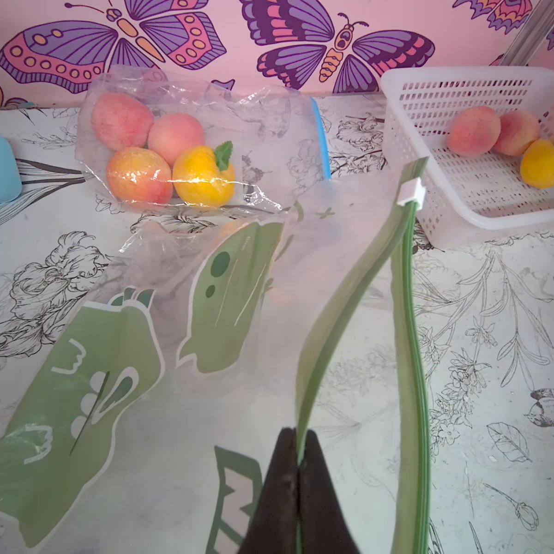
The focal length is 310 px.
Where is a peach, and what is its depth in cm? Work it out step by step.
Location: (121, 116)
Opposite edges: (110, 148), (130, 96)
Span in pixels = √((130 − 110)² + (148 − 96)²) = 56 px
Physical span ≈ 6.6 cm
Depth = focal length × physical span / span in pixels = 310 × 6.6 / 56 = 36.5 cm
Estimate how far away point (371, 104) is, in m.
0.58
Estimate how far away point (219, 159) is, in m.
0.36
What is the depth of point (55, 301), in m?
0.32
